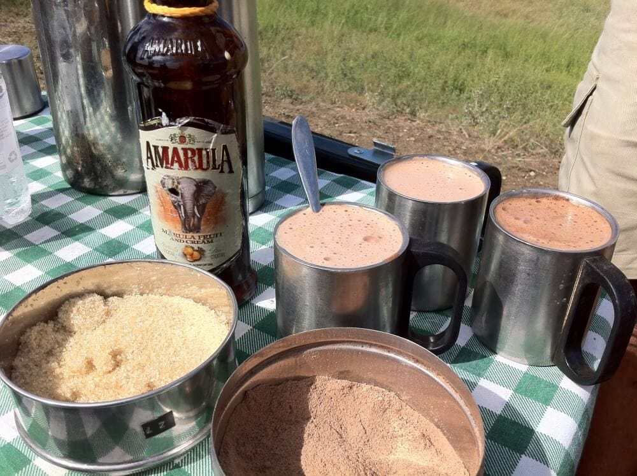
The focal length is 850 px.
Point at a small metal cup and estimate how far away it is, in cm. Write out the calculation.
Location: (364, 290)
Endpoints: (276, 290), (465, 290)
Size in the image = 465 - 276 = 189 px
True size ≈ 10.1 cm
Depth = focal length * true size / size in the image = 850 * 10.1 / 189 = 45.4 cm
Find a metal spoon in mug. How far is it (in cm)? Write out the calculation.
Location: (306, 160)
Endpoints: (298, 116), (316, 211)
Size in the image = sqrt((316 - 298)^2 + (211 - 116)^2) = 97 px
True size ≈ 5.9 cm
Depth = focal length * true size / size in the image = 850 * 5.9 / 97 = 51.7 cm
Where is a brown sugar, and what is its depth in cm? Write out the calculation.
Location: (116, 347)
Endpoints: (13, 366), (231, 324)
Size in the image = sqrt((231 - 13)^2 + (366 - 324)^2) = 222 px
True size ≈ 11.8 cm
Depth = focal length * true size / size in the image = 850 * 11.8 / 222 = 45.2 cm
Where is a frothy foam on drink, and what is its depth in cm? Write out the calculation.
Location: (341, 236)
Endpoints: (277, 234), (402, 239)
Size in the image = sqrt((402 - 277)^2 + (239 - 234)^2) = 125 px
True size ≈ 7.0 cm
Depth = focal length * true size / size in the image = 850 * 7.0 / 125 = 47.6 cm
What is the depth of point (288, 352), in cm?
43.7
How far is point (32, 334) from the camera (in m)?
0.459
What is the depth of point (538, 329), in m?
0.477
